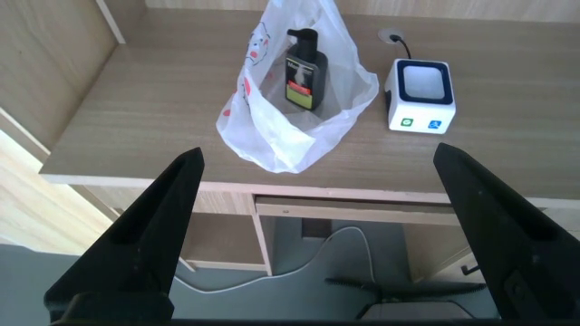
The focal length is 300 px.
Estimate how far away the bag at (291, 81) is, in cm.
41.0
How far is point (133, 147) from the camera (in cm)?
47.5
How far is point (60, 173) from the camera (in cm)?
44.9
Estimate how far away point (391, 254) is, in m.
1.072
